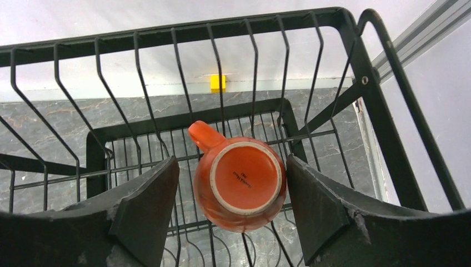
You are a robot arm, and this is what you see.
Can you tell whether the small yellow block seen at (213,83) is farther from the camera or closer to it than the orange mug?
farther
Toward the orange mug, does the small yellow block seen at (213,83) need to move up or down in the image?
down
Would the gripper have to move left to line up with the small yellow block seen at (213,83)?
yep
